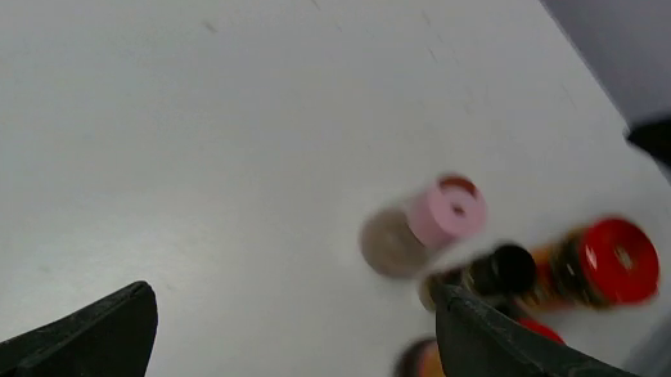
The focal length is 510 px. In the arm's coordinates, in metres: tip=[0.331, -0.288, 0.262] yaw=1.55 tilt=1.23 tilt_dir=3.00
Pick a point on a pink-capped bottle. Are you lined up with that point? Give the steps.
Pink-capped bottle: at (405, 236)
Where the gripper would land, going straight down: (196, 361)
Gap right in the image ≈ 0.140 m
Gap up in the image ≈ 0.092 m
Image right, in the arm's axes = (cos(yaw), sin(yaw)) = (cos(1.55), sin(1.55)) = (0.021, 1.000)
Image up, in the arm's axes = (-sin(yaw), cos(yaw)) = (-1.000, 0.021)
Move = gap right × image right + gap up × image up = 0.140 × (0.021, 1.000) + 0.092 × (-1.000, 0.021) = (-0.089, 0.142) m
Goal = tip + move = (0.331, -0.288) + (-0.089, 0.142) = (0.242, -0.146) m
Length of the move = √((-0.089)² + 0.142²) = 0.168 m
Lined up (within 0.02 m)? 0.168 ≥ 0.02, so no
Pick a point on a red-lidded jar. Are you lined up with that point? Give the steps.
Red-lidded jar: at (602, 265)
Where the gripper would land, going straight down: (196, 361)
Gap right in the image ≈ 0.251 m
Gap up in the image ≈ 0.061 m
Image right, in the arm's axes = (cos(yaw), sin(yaw)) = (cos(1.55), sin(1.55)) = (0.021, 1.000)
Image up, in the arm's axes = (-sin(yaw), cos(yaw)) = (-1.000, 0.021)
Move = gap right × image right + gap up × image up = 0.251 × (0.021, 1.000) + 0.061 × (-1.000, 0.021) = (-0.056, 0.252) m
Goal = tip + move = (0.331, -0.288) + (-0.056, 0.252) = (0.275, -0.036) m
Length of the move = √((-0.056)² + 0.252²) = 0.258 m
Lined up (within 0.02 m)? 0.258 ≥ 0.02, so no
